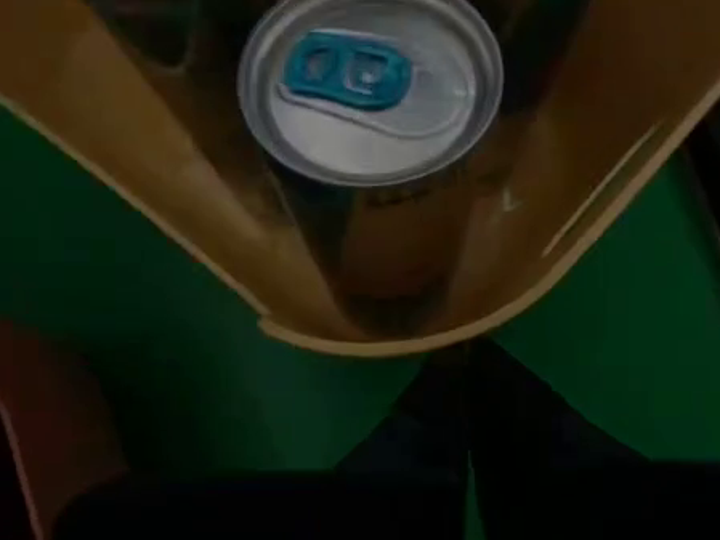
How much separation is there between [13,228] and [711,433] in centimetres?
33.5

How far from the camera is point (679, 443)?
8.30 inches

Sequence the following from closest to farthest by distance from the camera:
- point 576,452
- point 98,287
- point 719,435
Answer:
point 576,452 → point 719,435 → point 98,287

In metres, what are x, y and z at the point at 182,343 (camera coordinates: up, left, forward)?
(-0.034, 0.080, 0.245)

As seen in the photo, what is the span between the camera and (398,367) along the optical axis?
0.230 metres

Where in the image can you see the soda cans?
[371,69]

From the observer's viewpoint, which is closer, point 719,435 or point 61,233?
point 719,435

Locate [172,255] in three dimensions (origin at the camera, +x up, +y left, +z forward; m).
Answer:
(0.007, 0.088, 0.255)

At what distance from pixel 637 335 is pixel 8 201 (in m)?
0.307

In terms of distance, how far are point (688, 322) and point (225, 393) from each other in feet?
0.687

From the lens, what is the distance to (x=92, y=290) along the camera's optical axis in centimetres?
25.6

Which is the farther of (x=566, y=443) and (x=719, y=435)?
(x=719, y=435)

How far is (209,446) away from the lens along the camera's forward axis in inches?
9.16

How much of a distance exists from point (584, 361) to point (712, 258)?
78 mm

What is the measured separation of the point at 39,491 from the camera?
5.63 inches

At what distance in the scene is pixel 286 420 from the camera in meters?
0.232

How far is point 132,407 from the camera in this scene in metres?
0.239

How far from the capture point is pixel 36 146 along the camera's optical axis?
0.278 meters
